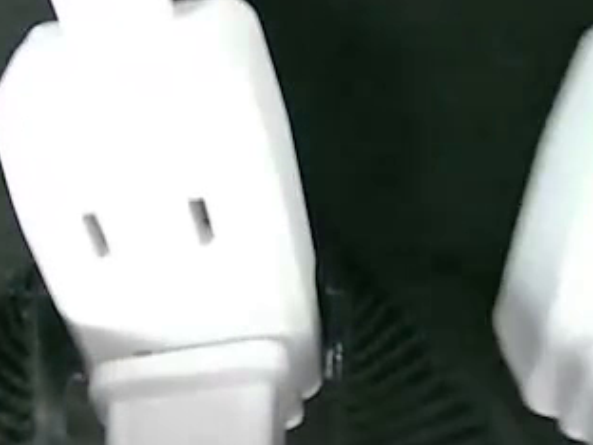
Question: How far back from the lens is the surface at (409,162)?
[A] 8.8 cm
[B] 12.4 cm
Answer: B

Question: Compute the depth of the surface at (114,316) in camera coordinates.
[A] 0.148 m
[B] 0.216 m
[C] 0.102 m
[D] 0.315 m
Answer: C

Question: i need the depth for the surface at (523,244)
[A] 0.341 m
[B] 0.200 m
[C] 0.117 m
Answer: C

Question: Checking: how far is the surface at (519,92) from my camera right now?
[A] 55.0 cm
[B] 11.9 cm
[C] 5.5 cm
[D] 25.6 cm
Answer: B

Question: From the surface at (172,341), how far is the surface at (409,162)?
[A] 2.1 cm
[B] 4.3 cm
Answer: B

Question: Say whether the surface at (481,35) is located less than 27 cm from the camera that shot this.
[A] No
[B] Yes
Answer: B

